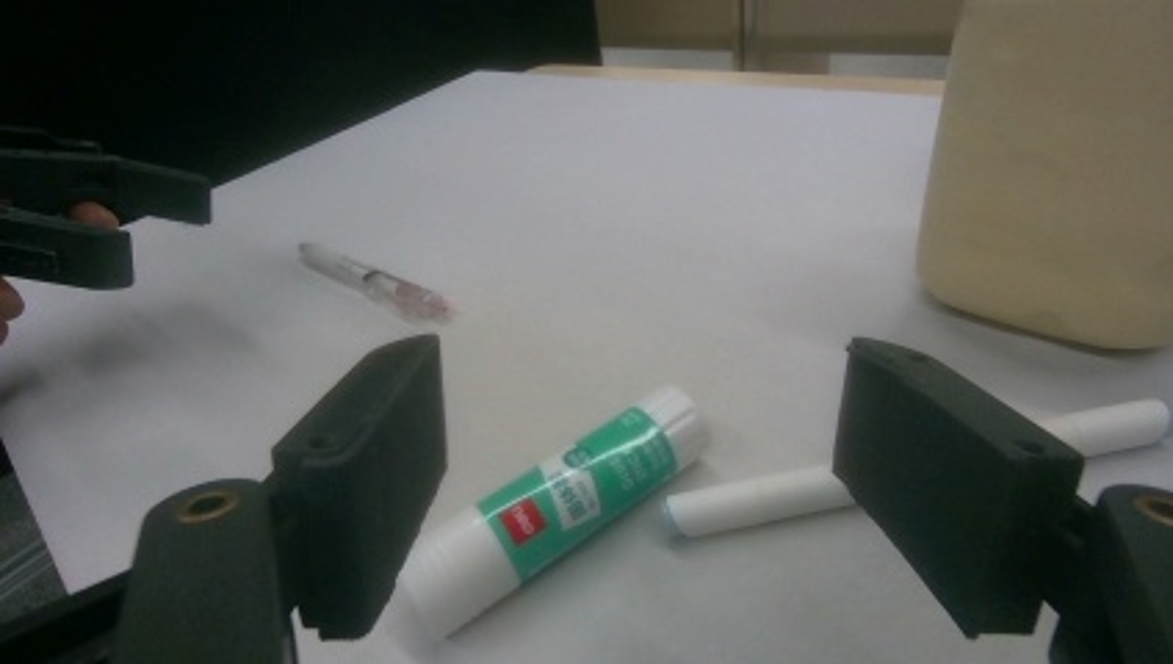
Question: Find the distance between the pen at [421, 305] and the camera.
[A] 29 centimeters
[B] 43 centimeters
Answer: [A]

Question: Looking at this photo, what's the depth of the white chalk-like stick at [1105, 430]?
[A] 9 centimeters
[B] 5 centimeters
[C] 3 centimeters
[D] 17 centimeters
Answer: [D]

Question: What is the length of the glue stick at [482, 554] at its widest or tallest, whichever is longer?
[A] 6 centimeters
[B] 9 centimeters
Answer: [B]

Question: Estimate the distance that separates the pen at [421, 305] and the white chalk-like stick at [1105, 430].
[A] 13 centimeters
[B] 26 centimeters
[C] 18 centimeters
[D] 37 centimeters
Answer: [B]

